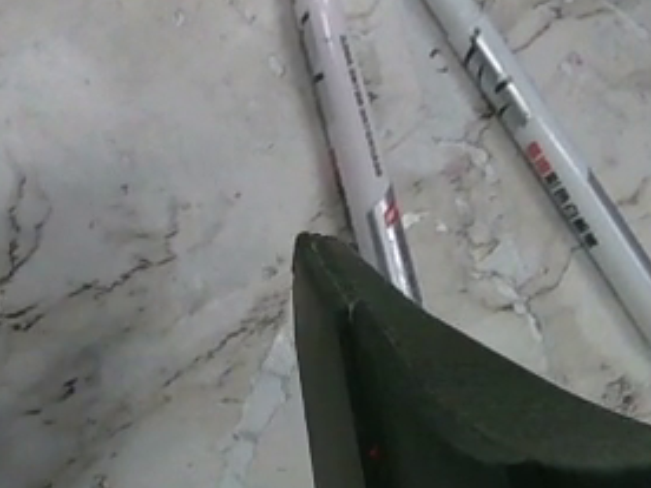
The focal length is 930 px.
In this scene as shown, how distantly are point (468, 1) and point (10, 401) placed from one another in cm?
13.0

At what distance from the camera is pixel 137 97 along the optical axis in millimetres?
185

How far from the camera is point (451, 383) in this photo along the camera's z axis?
9.0 cm

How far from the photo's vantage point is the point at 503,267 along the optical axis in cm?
22.5

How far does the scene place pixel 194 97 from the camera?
191mm

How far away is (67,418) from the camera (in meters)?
0.183

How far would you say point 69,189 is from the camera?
180 mm

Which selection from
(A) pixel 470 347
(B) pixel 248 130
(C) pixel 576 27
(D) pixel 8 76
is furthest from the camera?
(C) pixel 576 27

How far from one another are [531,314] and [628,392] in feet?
0.112

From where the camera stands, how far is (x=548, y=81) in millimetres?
229

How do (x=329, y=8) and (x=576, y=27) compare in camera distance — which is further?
(x=576, y=27)

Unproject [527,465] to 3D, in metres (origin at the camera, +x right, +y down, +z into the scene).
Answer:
(0.011, 0.013, 0.058)

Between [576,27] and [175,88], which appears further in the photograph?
[576,27]

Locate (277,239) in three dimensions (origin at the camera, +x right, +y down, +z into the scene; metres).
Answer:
(-0.011, -0.001, 0.200)

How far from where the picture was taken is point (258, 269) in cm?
19.9

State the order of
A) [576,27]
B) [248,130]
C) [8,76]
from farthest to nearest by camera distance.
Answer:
[576,27] → [248,130] → [8,76]

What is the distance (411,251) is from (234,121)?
51 millimetres

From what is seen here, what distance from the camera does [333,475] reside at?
12.0 centimetres

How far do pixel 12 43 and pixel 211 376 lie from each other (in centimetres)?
7.9

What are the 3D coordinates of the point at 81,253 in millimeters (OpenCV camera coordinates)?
(-49, 2, 182)

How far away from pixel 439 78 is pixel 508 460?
16.3cm

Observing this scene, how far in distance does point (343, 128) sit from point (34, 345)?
77mm

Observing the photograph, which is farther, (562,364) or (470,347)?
(562,364)
